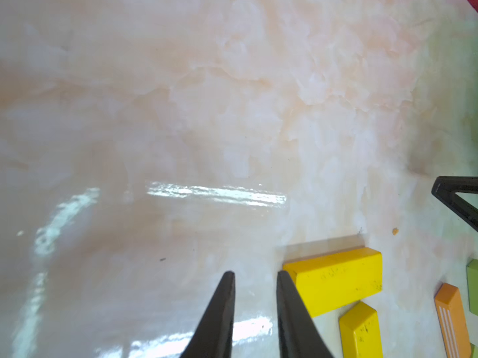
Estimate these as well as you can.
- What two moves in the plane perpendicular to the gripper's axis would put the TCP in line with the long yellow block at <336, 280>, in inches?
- 2.2in to the right, 2.2in down
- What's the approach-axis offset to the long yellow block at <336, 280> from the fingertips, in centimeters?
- 4.0cm
